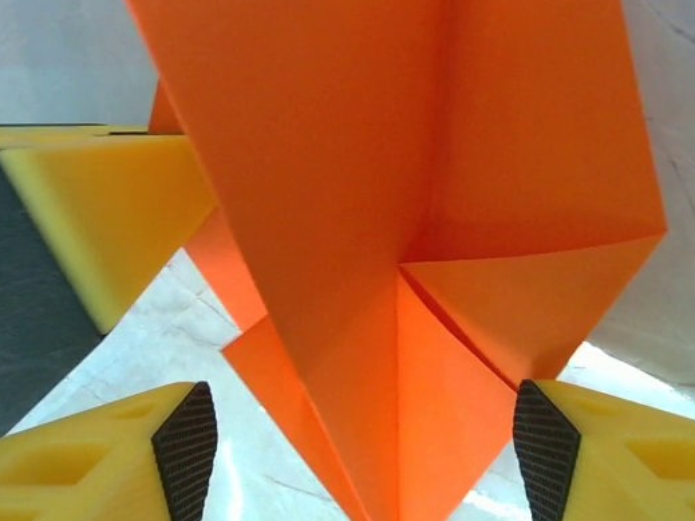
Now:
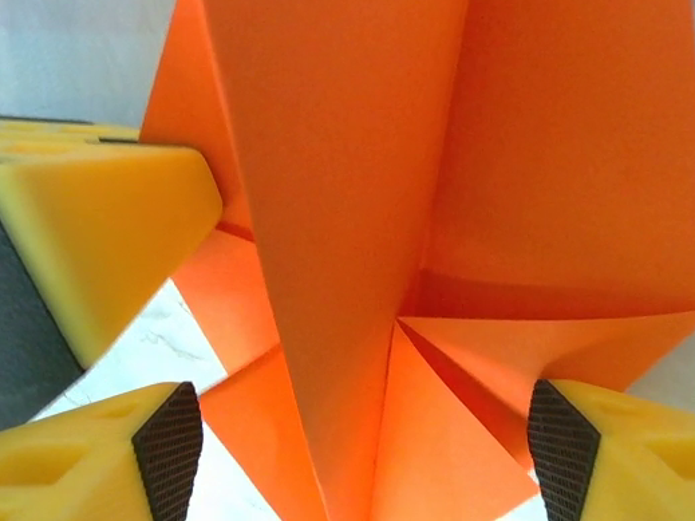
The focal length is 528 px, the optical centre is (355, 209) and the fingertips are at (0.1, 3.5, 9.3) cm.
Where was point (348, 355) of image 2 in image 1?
[343, 312]
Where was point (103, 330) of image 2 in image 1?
[119, 298]
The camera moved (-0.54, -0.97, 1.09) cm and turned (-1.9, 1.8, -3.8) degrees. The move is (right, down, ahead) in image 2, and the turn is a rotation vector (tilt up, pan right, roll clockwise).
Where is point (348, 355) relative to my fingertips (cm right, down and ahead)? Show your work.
Same point in image 1: (343, 312)
Lens distortion: small
With the camera's turn undone = (343, 312) rotated by (1.9, -1.8, 3.8) degrees = (320, 293)
Parallax in y = 293 - 355 = -62 px
Pixels from centre = 293 - 209 = 84 px
Depth = (focal length · move down - pixels from centre · move ahead) / parallax = (528 · (-0.97) - 84 · 1.09) / (-62) = (-512.16 - 91.56) / (-62) = -603.72 / (-62) = 9.7 cm
Right of the camera = (x - centre x) · depth / focal length = (348 - 355) · 9.7 / 528 = -0.1 cm
Down from the camera = (y - centre y) · depth / focal length = (355 - 209) · 9.7 / 528 = 2.7 cm
Offset = (right, down, depth) - fingertips = (-0.1, 2.7, 9.7) - (0.1, 3.5, 9.3) = (-0.2, -0.8, 0.4) cm
Between the fingers? maybe
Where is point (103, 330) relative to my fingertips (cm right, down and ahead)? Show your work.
Same point in image 1: (119, 298)
Lens distortion: small
With the camera's turn undone = (119, 298) rotated by (1.9, -1.8, 3.8) degrees = (95, 265)
Parallax in y = 265 - 330 = -65 px
Pixels from centre = 265 - 209 = 56 px
Depth = (focal length · move down - pixels from centre · move ahead) / parallax = (528 · (-0.97) - 56 · 1.09) / (-65) = (-512.16 - 61.04) / (-65) = -573.2 / (-65) = 8.8 cm
Right of the camera = (x - centre x) · depth / focal length = (103 - 355) · 8.8 / 528 = -4.2 cm
Down from the camera = (y - centre y) · depth / focal length = (330 - 209) · 8.8 / 528 = 2.0 cm
Offset = (right, down, depth) - fingertips = (-4.2, 2.0, 8.8) - (0.1, 3.5, 9.3) = (-4.3, -1.5, -0.5) cm
Between the fingers? maybe
